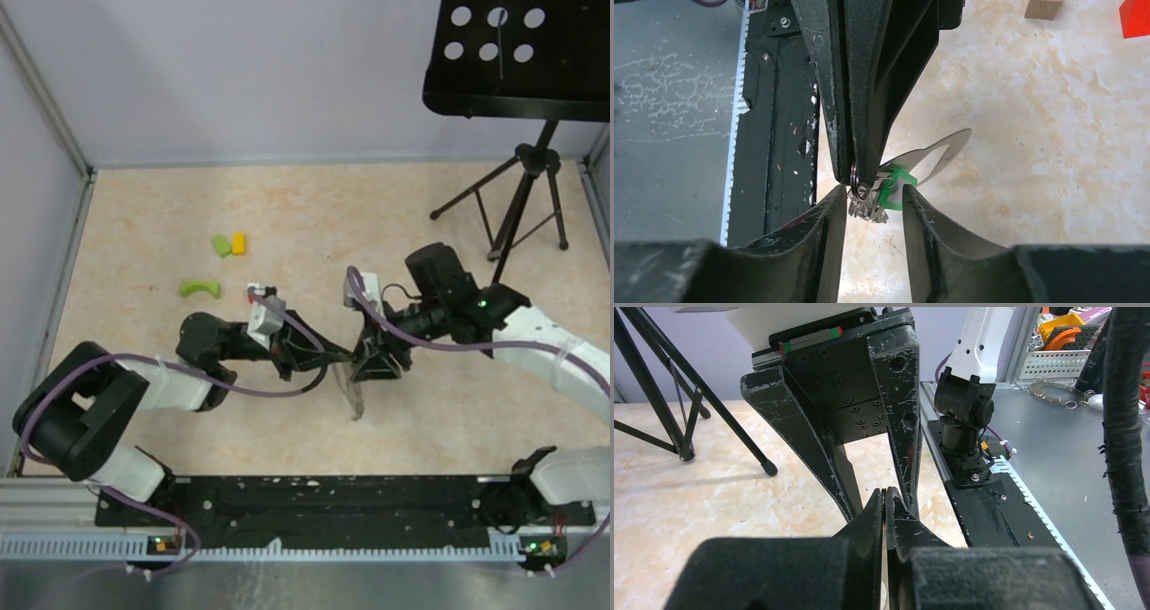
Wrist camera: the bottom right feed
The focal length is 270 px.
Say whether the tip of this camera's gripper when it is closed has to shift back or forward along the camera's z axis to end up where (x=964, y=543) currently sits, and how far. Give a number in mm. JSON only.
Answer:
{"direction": "forward", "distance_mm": 214}

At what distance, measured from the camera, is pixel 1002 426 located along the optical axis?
0.59m

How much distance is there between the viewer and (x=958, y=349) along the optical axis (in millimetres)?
397

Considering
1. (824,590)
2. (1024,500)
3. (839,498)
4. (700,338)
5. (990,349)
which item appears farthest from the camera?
(700,338)

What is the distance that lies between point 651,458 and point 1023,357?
2.883 ft

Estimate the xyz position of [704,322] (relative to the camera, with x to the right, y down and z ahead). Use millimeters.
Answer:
(-402, -301, 597)

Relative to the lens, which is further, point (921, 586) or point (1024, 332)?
point (1024, 332)

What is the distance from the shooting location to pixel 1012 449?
1.727 ft

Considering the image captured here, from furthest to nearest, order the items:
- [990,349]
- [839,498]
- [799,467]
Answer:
[799,467]
[990,349]
[839,498]

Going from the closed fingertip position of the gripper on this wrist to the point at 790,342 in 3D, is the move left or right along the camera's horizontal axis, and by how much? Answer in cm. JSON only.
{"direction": "left", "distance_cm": 4.4}

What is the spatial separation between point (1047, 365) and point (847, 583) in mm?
907

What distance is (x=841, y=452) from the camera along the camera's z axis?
0.18 m

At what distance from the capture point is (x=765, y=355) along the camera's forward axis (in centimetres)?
12.8

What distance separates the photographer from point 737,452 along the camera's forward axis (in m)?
0.50

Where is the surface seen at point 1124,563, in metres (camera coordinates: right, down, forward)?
(0.299, 0.133, 0.341)

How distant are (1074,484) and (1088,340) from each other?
1.841 feet

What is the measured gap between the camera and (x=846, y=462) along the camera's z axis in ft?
0.61

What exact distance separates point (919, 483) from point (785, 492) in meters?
0.21

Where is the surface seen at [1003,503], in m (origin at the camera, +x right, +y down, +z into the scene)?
(0.178, 0.068, 0.411)

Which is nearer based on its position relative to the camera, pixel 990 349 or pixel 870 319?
pixel 870 319

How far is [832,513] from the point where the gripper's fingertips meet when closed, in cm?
26.6

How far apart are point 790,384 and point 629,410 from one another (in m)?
0.73

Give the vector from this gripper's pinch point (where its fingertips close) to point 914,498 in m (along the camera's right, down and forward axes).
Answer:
(0.017, 0.004, 0.012)

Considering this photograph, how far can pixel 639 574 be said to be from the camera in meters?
0.32

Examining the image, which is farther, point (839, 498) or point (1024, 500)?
point (1024, 500)

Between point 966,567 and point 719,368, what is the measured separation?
0.79 meters

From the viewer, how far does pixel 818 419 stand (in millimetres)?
156
